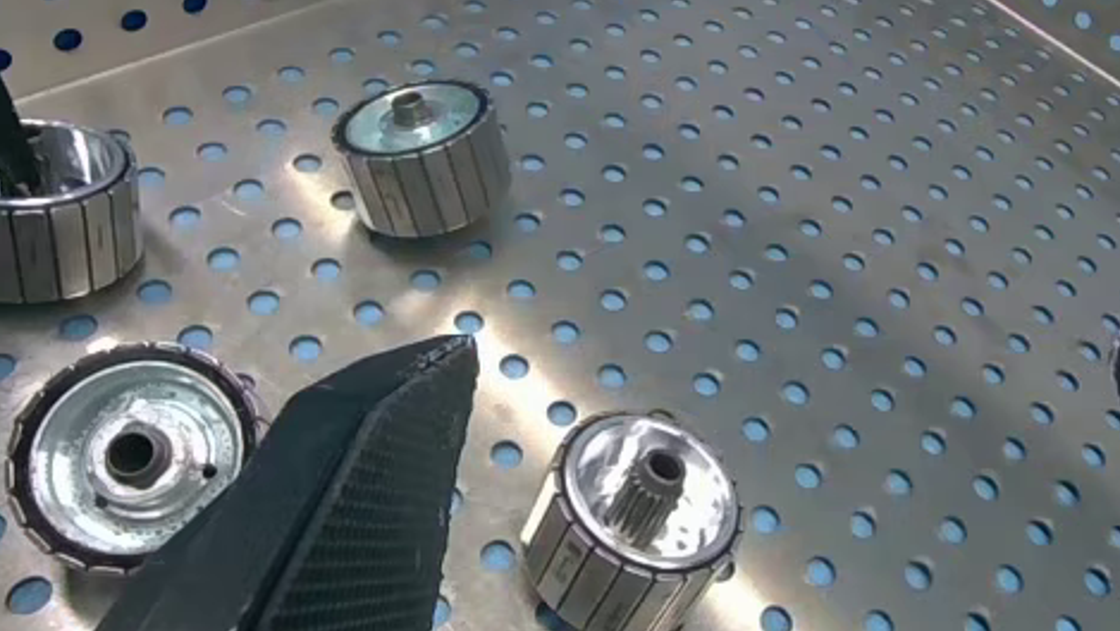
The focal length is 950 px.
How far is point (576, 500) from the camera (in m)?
0.17
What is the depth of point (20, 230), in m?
0.19
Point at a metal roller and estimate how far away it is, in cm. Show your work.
Position in the image: (426, 156)
Endpoints: (355, 182), (500, 134)
Size in the image = √((500 − 355)² + (182 − 134)²) = 153 px
True size ≈ 3.7 cm
Distance = focal length × true size ÷ size in the image = 950 × 3.7 ÷ 153 = 23.0 cm
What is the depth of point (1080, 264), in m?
0.31
